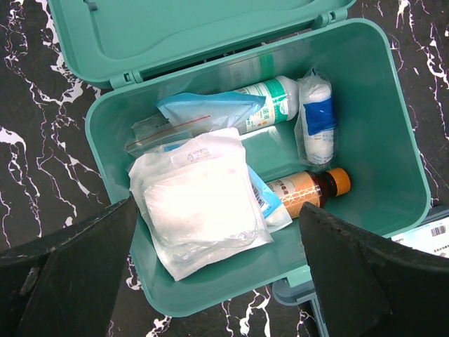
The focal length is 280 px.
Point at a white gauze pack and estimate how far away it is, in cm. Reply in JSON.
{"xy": [200, 203], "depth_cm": 21.0}
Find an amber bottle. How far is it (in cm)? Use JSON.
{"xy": [309, 191], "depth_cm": 27.2}
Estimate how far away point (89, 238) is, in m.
0.097
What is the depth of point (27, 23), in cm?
28.1
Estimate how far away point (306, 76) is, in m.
0.260
